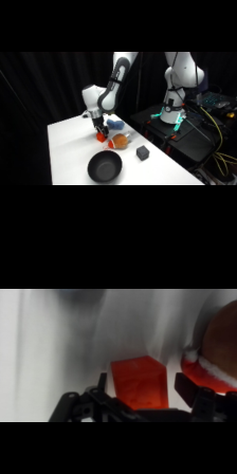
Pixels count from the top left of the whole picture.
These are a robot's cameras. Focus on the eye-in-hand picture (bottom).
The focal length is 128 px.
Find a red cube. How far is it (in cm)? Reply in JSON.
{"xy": [139, 376], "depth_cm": 12.8}
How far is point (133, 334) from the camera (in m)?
0.167
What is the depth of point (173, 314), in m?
0.168
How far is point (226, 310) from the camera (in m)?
0.141
